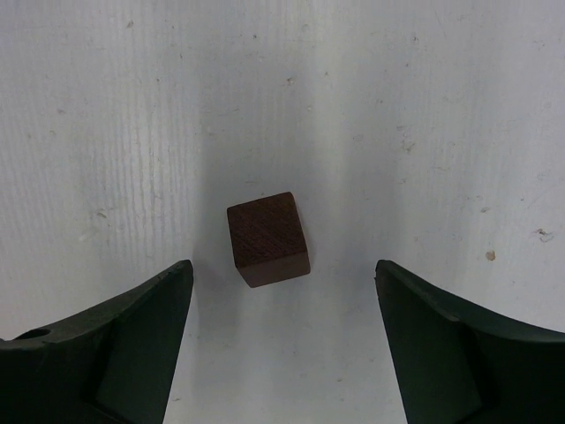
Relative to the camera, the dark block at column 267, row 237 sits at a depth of 14 centimetres.
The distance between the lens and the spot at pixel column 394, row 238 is 16 centimetres.
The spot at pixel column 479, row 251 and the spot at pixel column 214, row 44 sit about 15 centimetres from each other.
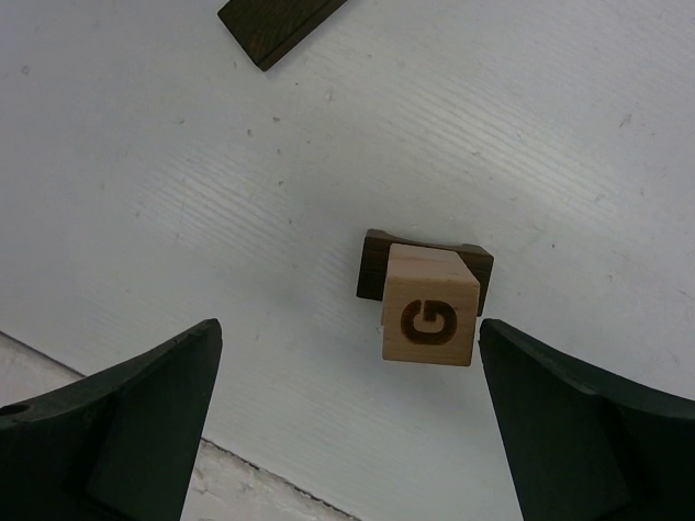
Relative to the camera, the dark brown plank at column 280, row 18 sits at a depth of 20 centimetres.
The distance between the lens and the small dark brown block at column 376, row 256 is 20 centimetres.
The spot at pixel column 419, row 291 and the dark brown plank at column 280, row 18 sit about 14 centimetres from each other.
